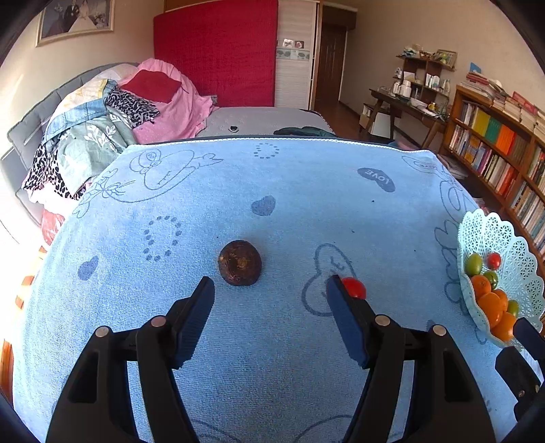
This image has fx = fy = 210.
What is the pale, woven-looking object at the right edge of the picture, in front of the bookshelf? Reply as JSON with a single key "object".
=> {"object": "bowl or basket"}
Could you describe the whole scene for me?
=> A surface covered with a blue cloth printed with paw prints, hearts and cartoon outlines fills the foreground, with a dark round item and a small red one on it and a pale basket of fruit at the right. Behind it are a heap of colorful fabrics, a red panel, a doorway and shelves full of books. Black gripper fingers show along the bottom edge.
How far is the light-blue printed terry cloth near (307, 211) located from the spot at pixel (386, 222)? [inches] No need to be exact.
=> 4 inches
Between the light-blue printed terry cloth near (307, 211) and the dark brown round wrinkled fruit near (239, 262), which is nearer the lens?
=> The dark brown round wrinkled fruit
